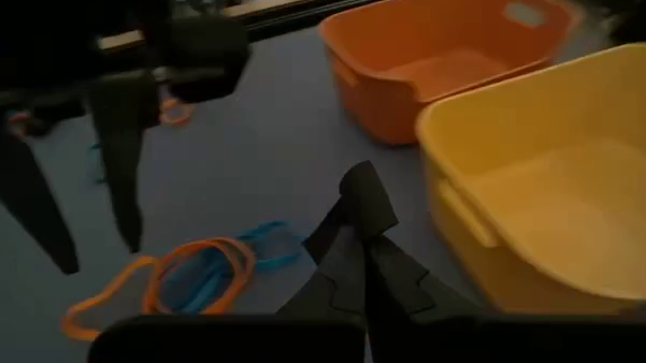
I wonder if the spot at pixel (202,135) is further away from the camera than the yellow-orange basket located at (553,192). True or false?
True
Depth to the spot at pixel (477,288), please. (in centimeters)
21.4
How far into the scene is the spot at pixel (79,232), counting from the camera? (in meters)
0.290
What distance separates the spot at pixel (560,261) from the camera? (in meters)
0.217
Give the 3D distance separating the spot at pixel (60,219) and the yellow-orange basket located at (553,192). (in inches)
12.0
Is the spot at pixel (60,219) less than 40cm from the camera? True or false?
True
